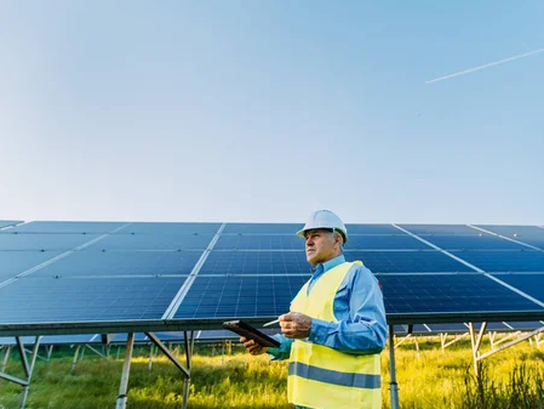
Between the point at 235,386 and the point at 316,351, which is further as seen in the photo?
the point at 235,386

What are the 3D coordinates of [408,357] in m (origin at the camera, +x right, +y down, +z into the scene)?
(5.44, 6.06, 12.67)

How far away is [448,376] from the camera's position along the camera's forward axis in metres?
9.32

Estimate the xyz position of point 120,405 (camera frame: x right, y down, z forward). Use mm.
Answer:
(-1549, 2101, 3645)

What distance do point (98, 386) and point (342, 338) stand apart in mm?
11374

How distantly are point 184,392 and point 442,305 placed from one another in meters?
4.95

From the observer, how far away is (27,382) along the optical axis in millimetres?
6285

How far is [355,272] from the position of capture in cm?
230

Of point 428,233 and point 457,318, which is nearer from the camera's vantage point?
point 457,318

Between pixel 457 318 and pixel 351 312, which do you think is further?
pixel 457 318

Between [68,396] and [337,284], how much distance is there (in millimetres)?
10225

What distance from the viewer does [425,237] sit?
26.9ft

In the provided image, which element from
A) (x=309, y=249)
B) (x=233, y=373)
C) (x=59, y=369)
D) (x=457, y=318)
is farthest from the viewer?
(x=59, y=369)

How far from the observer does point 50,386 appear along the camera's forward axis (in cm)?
1069

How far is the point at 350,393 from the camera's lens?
2.04m

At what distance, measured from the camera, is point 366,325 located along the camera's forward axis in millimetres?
1964

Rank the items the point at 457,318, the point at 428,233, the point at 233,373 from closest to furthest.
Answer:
the point at 457,318
the point at 428,233
the point at 233,373

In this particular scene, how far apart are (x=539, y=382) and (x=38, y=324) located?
6.90 meters

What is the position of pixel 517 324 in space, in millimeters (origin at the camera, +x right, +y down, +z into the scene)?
(10313, 5064, 12964)

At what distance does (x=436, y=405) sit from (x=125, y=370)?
5.58 metres

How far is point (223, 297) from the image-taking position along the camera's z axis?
14.1 feet

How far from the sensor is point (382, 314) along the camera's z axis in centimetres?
208

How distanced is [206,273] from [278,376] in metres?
6.63
